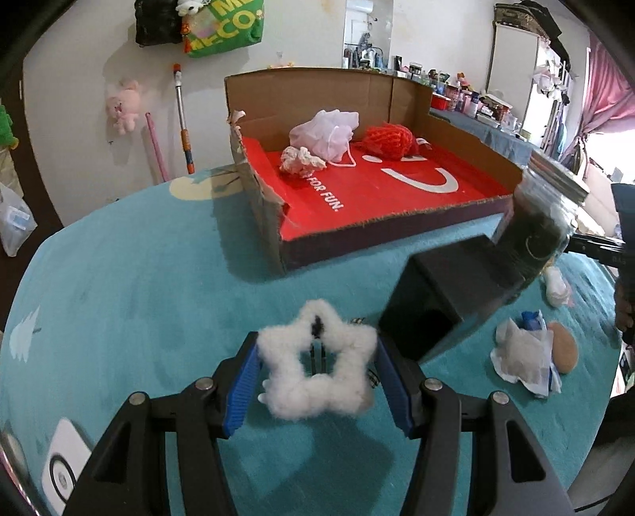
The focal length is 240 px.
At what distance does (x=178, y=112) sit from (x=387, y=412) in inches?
46.52

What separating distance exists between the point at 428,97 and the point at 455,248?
41.2cm

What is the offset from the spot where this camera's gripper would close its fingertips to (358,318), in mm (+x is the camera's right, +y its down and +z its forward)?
(27, -6, 28)

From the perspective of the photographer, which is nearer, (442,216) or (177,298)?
(177,298)

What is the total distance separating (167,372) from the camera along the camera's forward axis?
12.5 cm

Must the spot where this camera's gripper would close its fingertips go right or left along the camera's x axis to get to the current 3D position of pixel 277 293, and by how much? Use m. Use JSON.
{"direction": "left", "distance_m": 0.029}

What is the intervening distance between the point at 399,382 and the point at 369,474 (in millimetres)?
66

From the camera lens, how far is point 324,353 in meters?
0.117

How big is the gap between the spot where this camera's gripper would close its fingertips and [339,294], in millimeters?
49

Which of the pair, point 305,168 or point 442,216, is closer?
point 442,216

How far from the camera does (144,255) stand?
0.195 metres

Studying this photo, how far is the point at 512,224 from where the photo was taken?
0.139 metres

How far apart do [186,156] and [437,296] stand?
3.583 ft

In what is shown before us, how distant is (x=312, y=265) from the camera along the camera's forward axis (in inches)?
7.48

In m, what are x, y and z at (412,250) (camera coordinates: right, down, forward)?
(0.086, -0.022, 0.207)

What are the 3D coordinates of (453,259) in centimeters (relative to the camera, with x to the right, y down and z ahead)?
(6.6, -0.8, 10.6)

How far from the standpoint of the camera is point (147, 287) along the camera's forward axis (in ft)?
0.553

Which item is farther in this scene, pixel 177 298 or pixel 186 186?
pixel 186 186

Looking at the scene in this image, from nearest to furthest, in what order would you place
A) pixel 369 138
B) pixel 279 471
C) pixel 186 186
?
pixel 279 471
pixel 186 186
pixel 369 138

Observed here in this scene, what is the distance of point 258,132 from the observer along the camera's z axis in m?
0.313

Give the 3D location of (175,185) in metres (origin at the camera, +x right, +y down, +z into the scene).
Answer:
(-0.203, -0.128, 0.288)

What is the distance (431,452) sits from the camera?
45mm

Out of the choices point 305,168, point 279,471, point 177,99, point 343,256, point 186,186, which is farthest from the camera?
point 177,99

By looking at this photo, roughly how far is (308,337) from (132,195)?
361mm

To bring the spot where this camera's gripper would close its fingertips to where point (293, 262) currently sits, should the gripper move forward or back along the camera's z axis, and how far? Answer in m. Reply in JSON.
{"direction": "forward", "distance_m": 0.045}

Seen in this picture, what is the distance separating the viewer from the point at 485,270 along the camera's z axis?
0.339 feet

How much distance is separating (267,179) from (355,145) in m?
0.227
